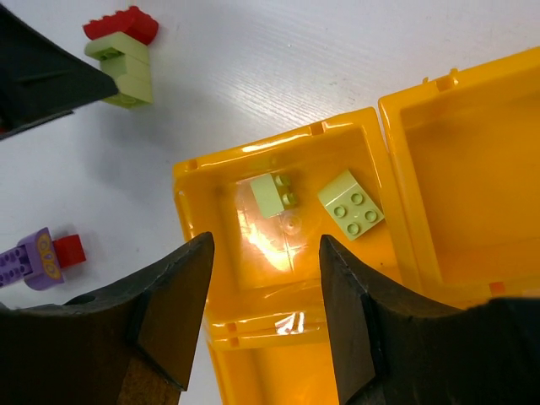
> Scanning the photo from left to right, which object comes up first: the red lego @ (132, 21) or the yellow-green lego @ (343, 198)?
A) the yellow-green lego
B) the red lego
B
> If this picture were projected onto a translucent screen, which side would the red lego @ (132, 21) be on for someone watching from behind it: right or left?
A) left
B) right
B
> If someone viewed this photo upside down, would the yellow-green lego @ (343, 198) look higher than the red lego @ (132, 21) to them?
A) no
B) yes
B
